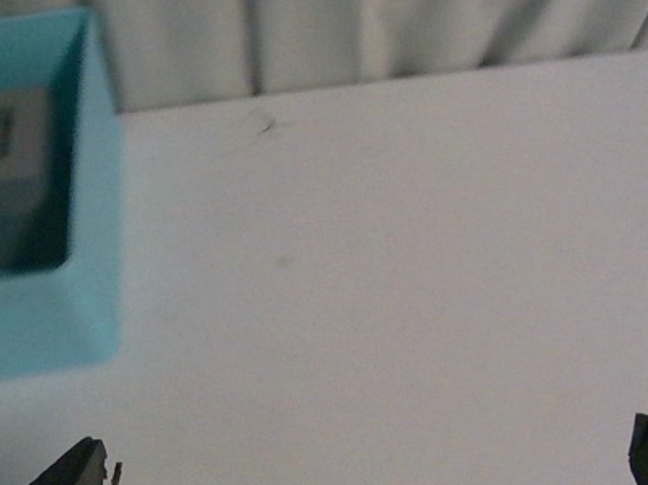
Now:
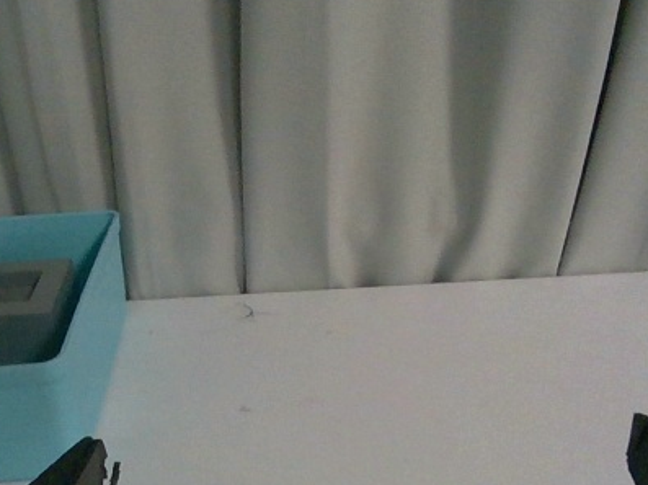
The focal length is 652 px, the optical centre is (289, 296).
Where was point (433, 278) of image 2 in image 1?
[484, 59]
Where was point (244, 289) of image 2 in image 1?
[256, 90]
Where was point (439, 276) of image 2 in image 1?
[492, 56]
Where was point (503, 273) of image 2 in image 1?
[571, 48]
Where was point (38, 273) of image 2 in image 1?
[8, 112]
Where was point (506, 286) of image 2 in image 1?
[575, 69]
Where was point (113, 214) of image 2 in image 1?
[87, 14]
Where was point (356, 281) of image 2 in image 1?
[391, 69]
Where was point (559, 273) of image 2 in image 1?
[637, 44]
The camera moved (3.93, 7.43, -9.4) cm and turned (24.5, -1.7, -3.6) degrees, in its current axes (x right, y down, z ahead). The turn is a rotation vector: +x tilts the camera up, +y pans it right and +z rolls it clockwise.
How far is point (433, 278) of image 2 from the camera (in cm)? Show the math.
Match in image 1: (484, 59)
Lens distortion: small
Without the rotation = (484, 59) rotated by (-24.5, 1.7, 3.6) degrees = (500, 359)
Shift in y = 359 - 278 = 81 px
Pixels from centre = 359 - 296 = 63 px
Depth = (focal length * move down - pixels from centre * move ahead) / shift = (652 * 7.43 - 63 * (-9.4)) / 81 = (4844.36 - (-592.2)) / 81 = 5436.56 / 81 = 67.1 cm
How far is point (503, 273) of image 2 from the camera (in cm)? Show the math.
Match in image 1: (571, 48)
Lens distortion: small
Without the rotation = (571, 48) rotated by (-24.5, 1.7, 3.6) degrees = (583, 354)
Shift in y = 354 - 273 = 81 px
Pixels from centre = 354 - 296 = 58 px
Depth = (focal length * move down - pixels from centre * move ahead) / shift = (652 * 7.43 - 58 * (-9.4)) / 81 = (4844.36 - (-545.2)) / 81 = 5389.56 / 81 = 66.5 cm
